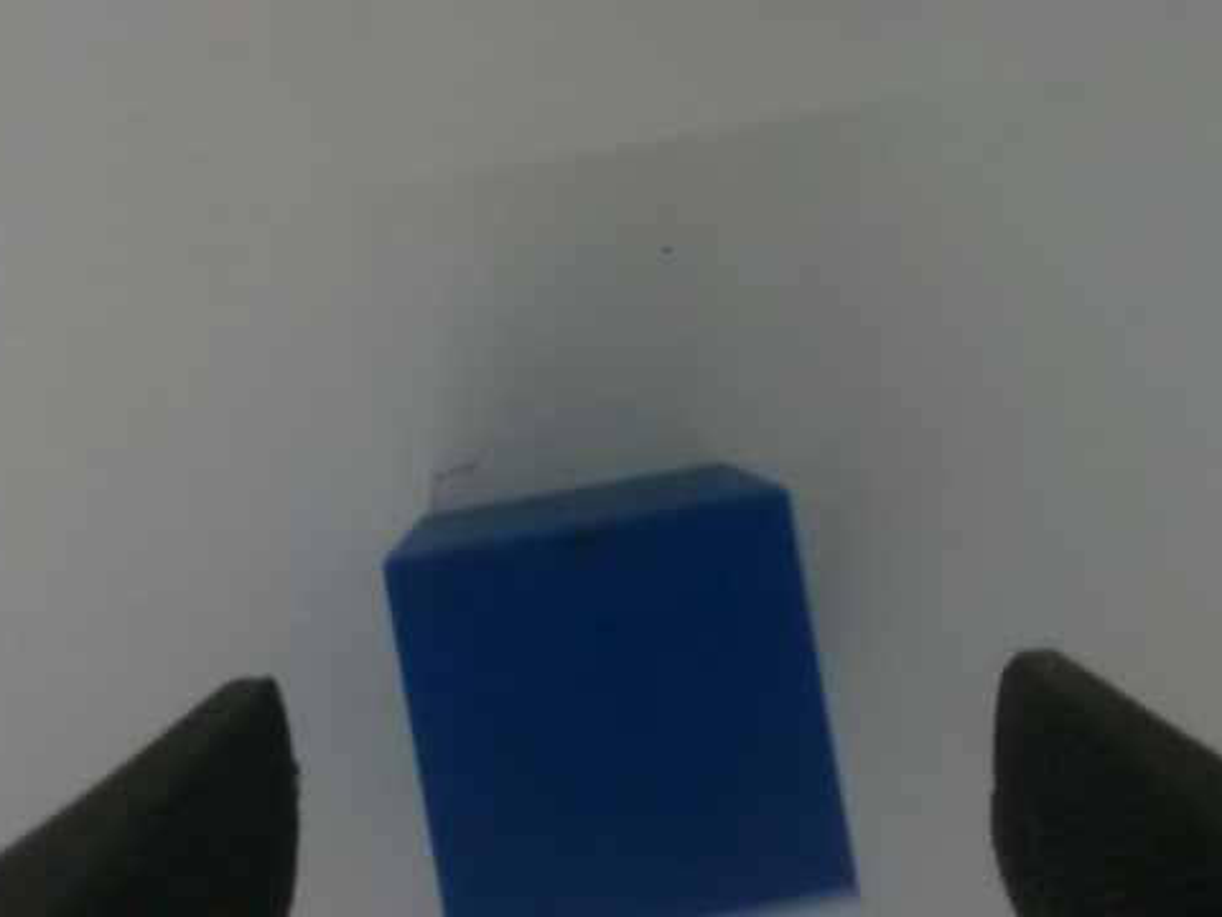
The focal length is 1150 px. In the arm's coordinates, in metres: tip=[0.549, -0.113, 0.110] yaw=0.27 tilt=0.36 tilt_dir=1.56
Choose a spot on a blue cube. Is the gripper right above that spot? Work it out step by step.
Blue cube: pixel (602, 607)
Going straight down, the gripper lands at: (631, 713)
Error right in the picture ≈ -0.004 m
Error up in the picture ≈ 0.012 m
Picture right, in the arm's axes = (cos(yaw), sin(yaw)) = (cos(0.27), sin(0.27)) = (0.964, 0.267)
Picture up, in the arm's axes = (-sin(yaw), cos(yaw)) = (-0.267, 0.964)
Move = error right * picture right + error up * picture up = -0.004 * (0.964, 0.267) + 0.012 * (-0.267, 0.964) = (-0.007, 0.011) m
New position = tip + move = (0.549, -0.113) + (-0.007, 0.011) = (0.542, -0.102) m
Length of the move = sqrt((-0.007)^2 + 0.011^2) = 0.013 m
Lined up (within 0.02 m)? 0.013 < 0.02, so yes
